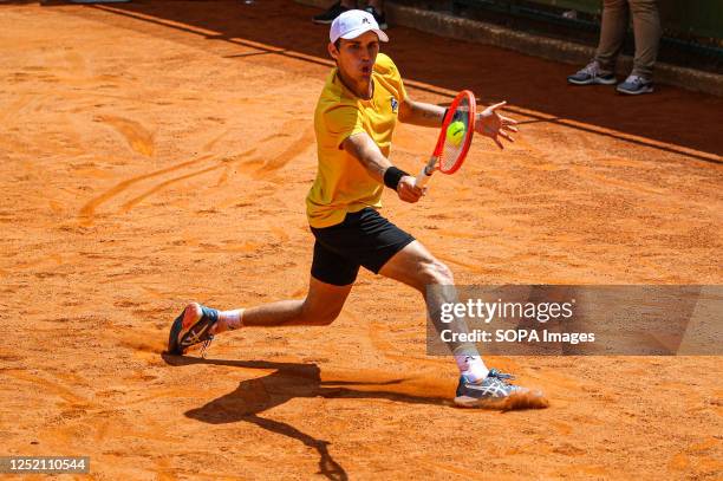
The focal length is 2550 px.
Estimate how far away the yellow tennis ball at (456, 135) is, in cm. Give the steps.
Endpoints: (456, 120), (456, 146)
True span: about 13.1 cm
Span in pixels = 146 - 120 = 26 px
Distance = focal length * true span / span in pixels = 2550 * 13.1 / 26 = 1284.8 cm
